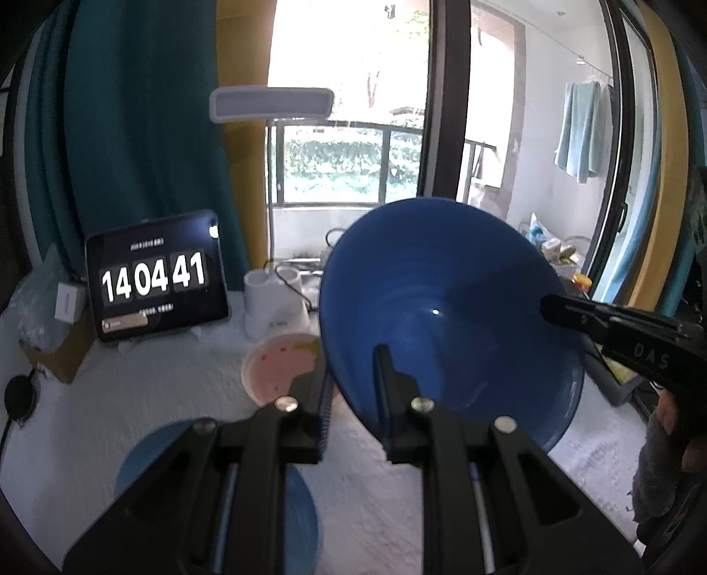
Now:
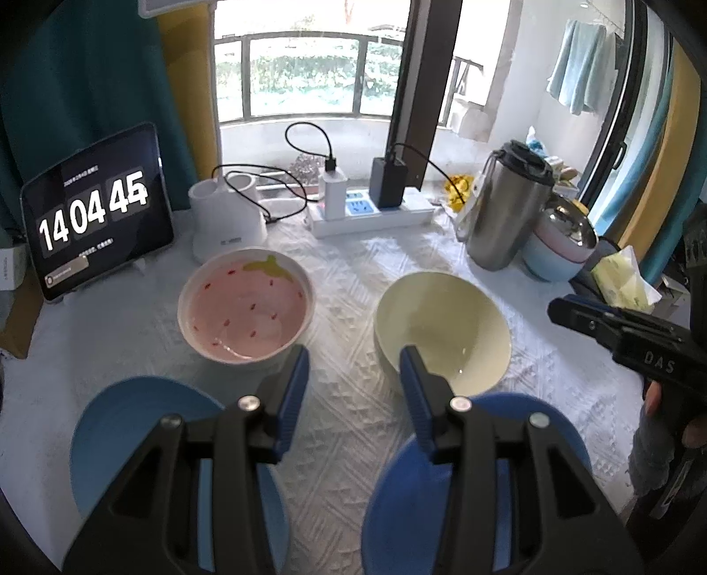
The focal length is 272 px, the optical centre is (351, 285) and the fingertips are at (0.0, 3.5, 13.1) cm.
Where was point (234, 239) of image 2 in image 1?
[281, 323]
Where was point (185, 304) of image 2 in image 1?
[248, 370]
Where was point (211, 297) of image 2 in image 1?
[267, 367]
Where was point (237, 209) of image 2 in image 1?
[284, 298]
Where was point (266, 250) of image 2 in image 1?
[310, 335]
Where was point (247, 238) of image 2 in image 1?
[292, 323]
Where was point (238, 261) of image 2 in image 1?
[288, 341]
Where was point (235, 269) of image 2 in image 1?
[286, 347]
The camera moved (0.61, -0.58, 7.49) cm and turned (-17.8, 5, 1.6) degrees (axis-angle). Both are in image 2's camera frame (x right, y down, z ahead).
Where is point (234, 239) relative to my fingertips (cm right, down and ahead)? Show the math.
Same point in image 1: (281, 323)
Lens distortion: too large to triangulate
Estimated depth: about 32.3 cm
Right of the camera: about -15.1 cm
Down from the camera: about -5.8 cm
Offset = (right, down, depth) - fingertips = (-15.1, -5.8, 32.3) - (0.0, 3.5, 13.1) = (-15.1, -9.3, 19.2) cm
Between the fingers? no
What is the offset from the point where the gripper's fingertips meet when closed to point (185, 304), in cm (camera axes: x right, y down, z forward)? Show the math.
Same point in image 1: (248, 370)
Lens distortion: too large to triangulate
Estimated depth: about 20.0 cm
Right of the camera: about -14.2 cm
Down from the camera: about 1.7 cm
Offset = (right, down, depth) - fingertips = (-14.2, 1.7, 20.0) - (0.0, 3.5, 13.1) = (-14.2, -1.8, 6.9) cm
Between the fingers? no
